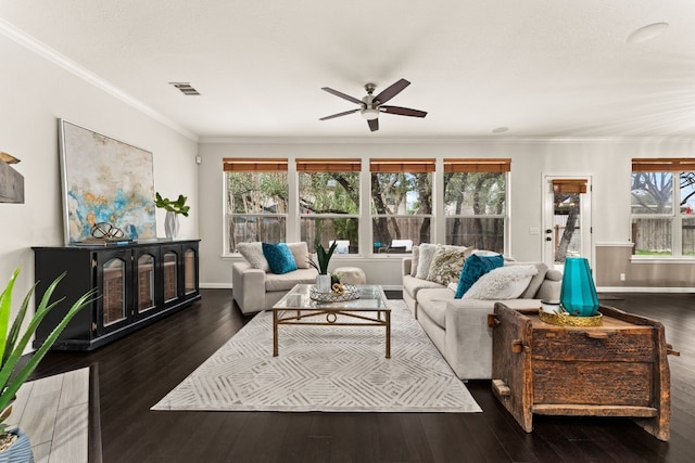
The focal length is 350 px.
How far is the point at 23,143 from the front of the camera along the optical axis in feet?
9.45

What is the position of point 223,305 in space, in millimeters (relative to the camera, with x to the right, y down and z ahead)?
(-1661, 986, 4668)

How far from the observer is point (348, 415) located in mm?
1978

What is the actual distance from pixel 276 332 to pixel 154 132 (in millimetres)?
3504

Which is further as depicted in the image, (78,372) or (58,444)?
(78,372)

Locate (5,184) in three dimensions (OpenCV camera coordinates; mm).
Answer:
(-1046, -143, 1070)

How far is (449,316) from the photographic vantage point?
2.50m

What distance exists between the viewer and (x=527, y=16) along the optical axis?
2.53 metres

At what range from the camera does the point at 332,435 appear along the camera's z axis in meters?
1.80

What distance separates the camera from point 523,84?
3703mm

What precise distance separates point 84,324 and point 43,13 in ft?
7.87

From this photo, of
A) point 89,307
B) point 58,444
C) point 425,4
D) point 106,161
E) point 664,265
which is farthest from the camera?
point 664,265

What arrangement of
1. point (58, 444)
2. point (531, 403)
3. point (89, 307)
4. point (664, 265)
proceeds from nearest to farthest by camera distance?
1. point (58, 444)
2. point (531, 403)
3. point (89, 307)
4. point (664, 265)

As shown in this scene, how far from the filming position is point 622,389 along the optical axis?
1801 millimetres

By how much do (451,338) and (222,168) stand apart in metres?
4.85

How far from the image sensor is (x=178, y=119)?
4.95 meters

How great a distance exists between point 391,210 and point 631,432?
445 cm

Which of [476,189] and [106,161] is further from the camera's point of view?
[476,189]

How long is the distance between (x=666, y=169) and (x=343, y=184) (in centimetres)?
532

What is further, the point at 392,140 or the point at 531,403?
the point at 392,140

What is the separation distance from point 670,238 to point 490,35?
546cm

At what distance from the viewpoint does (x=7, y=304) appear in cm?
86

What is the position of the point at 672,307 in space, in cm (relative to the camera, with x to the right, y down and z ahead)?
(429, 100, 461)
